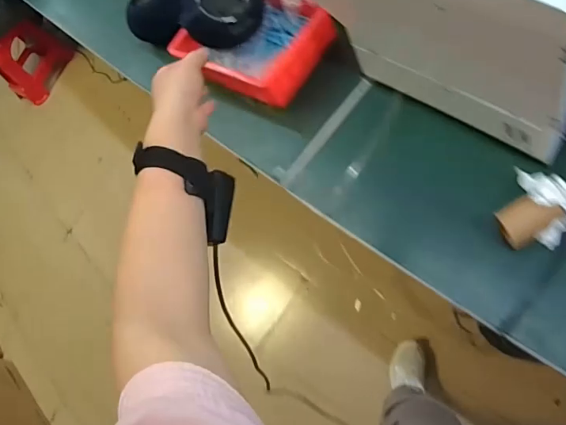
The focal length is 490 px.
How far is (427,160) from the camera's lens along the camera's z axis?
23.18 inches

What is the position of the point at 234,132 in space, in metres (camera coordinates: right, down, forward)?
(-0.075, -0.119, 0.732)

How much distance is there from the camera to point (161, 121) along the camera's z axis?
42.4 cm

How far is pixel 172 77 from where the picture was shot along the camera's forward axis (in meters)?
0.455

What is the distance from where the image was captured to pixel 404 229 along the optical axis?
0.589 metres

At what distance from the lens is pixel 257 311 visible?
1.480 metres

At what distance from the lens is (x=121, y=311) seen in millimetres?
338

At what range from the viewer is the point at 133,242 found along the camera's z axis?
1.188ft

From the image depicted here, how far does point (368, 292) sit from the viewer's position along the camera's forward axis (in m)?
1.333

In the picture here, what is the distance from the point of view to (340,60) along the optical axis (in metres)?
0.725
